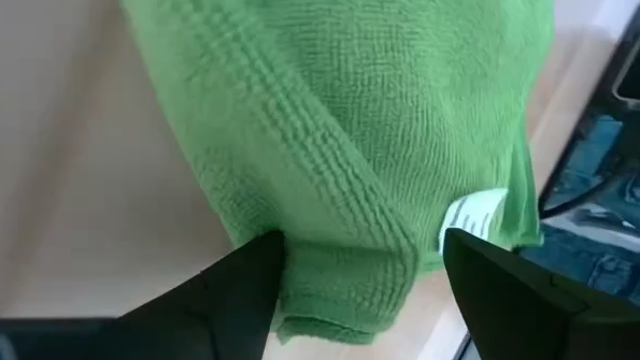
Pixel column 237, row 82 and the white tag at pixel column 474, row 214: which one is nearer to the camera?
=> pixel column 237, row 82
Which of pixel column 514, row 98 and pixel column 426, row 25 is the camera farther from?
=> pixel column 514, row 98
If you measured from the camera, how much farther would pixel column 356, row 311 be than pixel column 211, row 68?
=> 2.2 cm
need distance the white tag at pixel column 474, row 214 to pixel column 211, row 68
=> 11.2 cm
